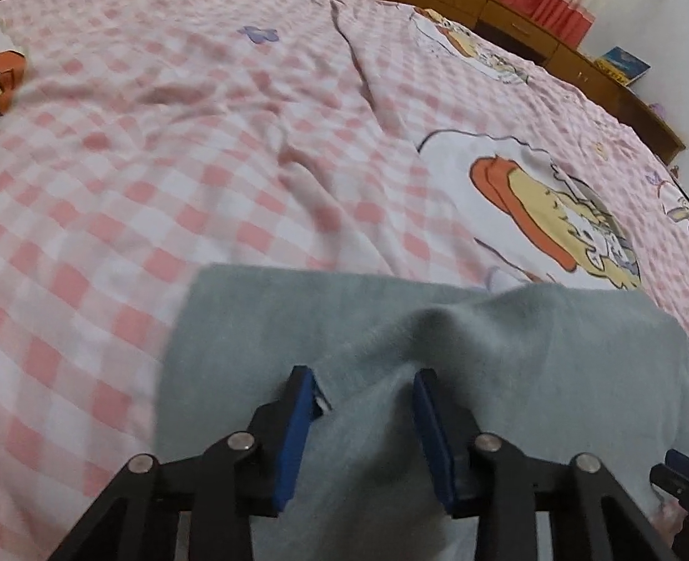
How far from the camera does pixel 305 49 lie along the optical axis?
335mm

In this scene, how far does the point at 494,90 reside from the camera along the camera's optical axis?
17.81 inches

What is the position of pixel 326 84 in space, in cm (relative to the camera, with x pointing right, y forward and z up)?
(-2.2, 31.9, 20.7)

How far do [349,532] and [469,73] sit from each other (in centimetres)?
58.9

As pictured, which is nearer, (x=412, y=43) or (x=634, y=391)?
(x=634, y=391)

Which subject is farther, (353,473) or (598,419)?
(598,419)

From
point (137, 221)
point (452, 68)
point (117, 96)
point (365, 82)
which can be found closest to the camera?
point (137, 221)

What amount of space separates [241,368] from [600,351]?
0.221 metres

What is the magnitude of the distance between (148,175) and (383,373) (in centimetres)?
16.8

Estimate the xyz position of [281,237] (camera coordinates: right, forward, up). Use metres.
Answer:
(-0.033, 0.172, 0.022)

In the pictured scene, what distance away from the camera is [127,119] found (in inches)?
8.04

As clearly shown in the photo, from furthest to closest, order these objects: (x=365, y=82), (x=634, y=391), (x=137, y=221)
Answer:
(x=365, y=82), (x=634, y=391), (x=137, y=221)

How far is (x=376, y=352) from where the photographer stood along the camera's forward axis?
0.444 ft

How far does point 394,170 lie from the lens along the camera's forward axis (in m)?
0.271

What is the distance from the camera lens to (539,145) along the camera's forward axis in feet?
1.278

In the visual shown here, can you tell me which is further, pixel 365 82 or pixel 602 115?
pixel 602 115

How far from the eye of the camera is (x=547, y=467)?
0.208 feet

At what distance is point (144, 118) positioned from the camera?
0.213 meters

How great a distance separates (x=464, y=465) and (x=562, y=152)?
1.692 feet

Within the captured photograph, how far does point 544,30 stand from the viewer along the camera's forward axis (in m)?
1.538

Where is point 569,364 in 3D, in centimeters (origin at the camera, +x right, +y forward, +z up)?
(13.6, 16.9, -5.0)

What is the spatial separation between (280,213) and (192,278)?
6.5 centimetres

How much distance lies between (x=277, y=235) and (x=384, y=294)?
0.063 m
